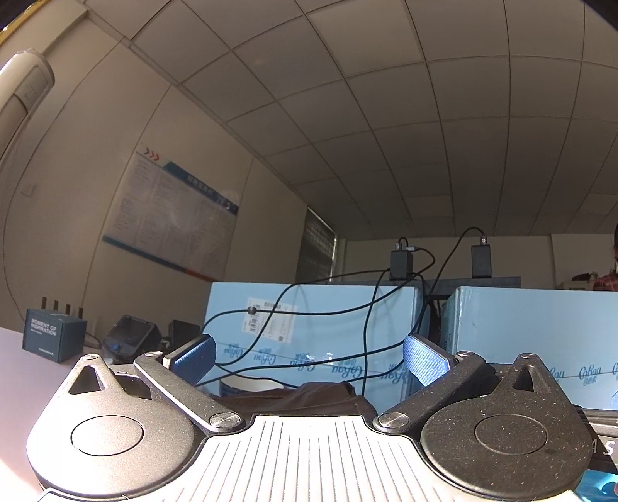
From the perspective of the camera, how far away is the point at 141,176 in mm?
1695

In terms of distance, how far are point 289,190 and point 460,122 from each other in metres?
2.029

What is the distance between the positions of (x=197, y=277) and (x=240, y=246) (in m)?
0.567

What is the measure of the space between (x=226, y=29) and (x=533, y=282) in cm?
431.6

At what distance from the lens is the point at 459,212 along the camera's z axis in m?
3.144

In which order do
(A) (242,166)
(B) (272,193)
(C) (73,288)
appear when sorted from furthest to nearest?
(B) (272,193) > (A) (242,166) > (C) (73,288)

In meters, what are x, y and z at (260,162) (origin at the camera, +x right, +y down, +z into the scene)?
(-0.504, -1.075, 2.824)

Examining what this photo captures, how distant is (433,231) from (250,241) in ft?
8.158

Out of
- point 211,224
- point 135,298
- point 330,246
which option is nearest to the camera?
point 135,298

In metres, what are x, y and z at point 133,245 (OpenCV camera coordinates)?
(-1.181, -0.146, 1.681)

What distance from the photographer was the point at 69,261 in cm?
127.1

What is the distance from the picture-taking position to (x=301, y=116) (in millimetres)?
2154

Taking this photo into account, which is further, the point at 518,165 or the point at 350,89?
the point at 518,165

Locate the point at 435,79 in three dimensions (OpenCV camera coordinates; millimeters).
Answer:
(859, -1276, 1537)

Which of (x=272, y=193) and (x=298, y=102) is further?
(x=272, y=193)

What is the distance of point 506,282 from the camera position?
40.7 centimetres

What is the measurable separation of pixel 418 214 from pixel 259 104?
2.326 m

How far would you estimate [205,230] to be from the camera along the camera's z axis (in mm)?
2231

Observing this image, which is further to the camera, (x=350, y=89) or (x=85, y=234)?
(x=350, y=89)

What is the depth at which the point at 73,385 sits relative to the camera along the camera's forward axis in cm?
6.6

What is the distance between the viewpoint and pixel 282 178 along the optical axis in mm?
3110

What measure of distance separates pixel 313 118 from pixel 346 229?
2.163 m

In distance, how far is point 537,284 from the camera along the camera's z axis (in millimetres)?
3029
